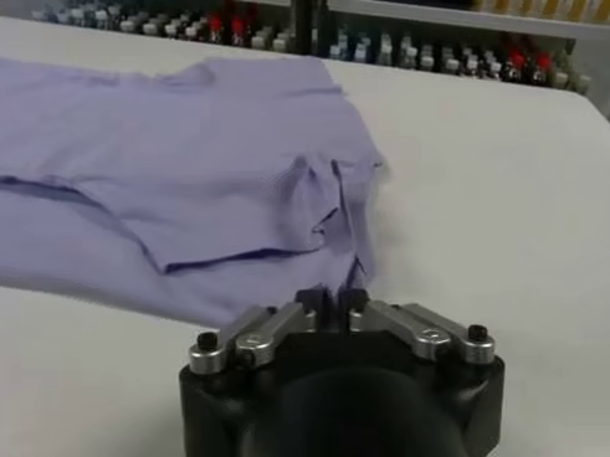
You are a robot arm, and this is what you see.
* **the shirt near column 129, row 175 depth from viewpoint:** 33.1 centimetres
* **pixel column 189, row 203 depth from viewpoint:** 30.2 centimetres
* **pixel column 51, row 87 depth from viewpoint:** 44.5 centimetres
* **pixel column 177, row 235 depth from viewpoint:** 27.6 centimetres
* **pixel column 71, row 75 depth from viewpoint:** 47.2 centimetres
